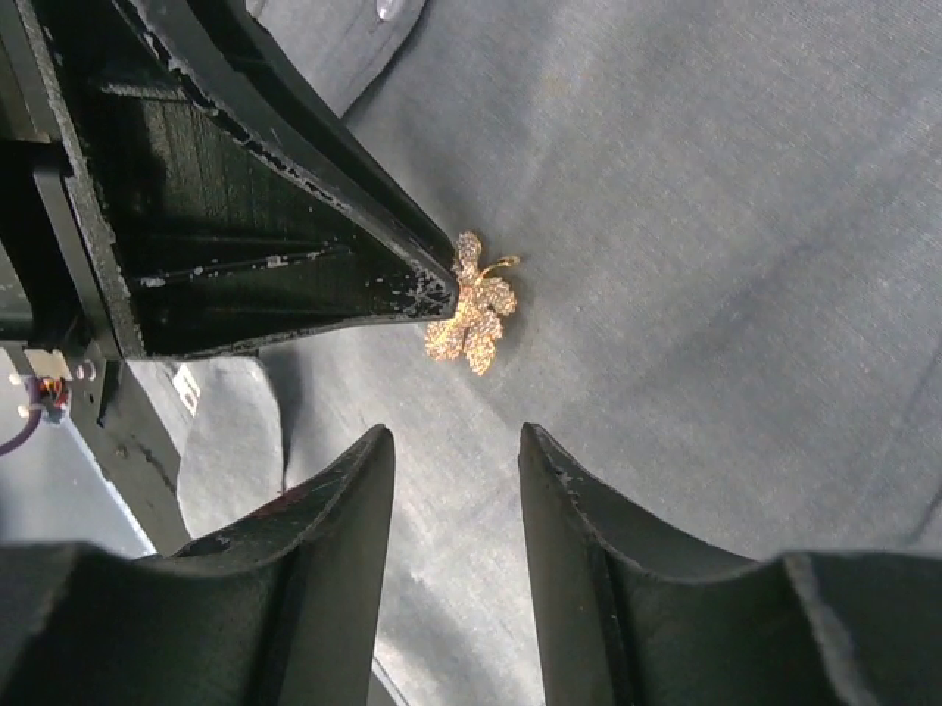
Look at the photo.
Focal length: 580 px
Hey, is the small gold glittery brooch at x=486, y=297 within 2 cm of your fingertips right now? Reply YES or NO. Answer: NO
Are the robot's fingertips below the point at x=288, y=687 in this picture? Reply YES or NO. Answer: NO
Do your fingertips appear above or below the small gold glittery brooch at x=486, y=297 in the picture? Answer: below
